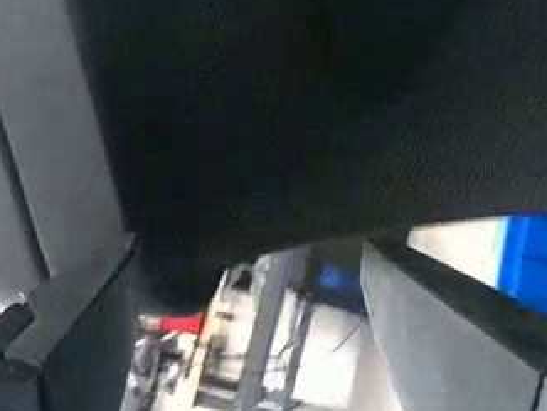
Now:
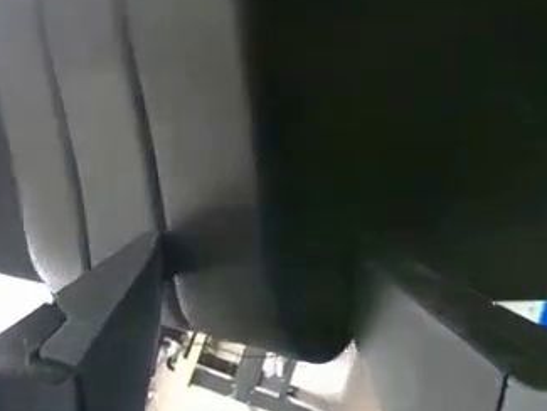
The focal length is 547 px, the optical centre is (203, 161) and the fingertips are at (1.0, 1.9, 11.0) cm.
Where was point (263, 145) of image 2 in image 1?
[118, 175]
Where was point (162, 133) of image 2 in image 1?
[27, 166]
